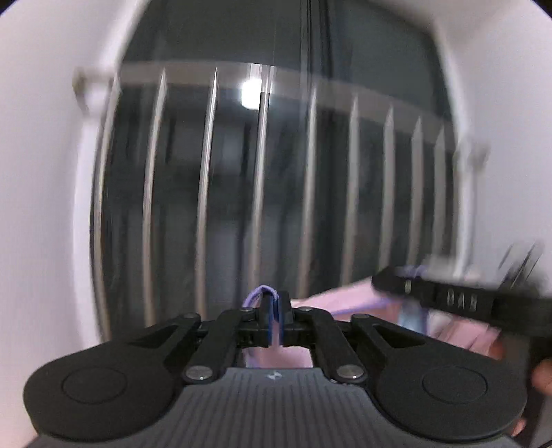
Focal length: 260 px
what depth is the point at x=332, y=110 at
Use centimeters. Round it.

Maybe 75 cm.

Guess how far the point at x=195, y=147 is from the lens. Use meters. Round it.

About 0.65 m.

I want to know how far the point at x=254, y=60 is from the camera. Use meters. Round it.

That's 0.72 m.

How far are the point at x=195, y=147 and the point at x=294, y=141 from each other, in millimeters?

Around 287 mm, point to point.

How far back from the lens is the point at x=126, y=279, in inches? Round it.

It's 25 in away.

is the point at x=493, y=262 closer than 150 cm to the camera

yes

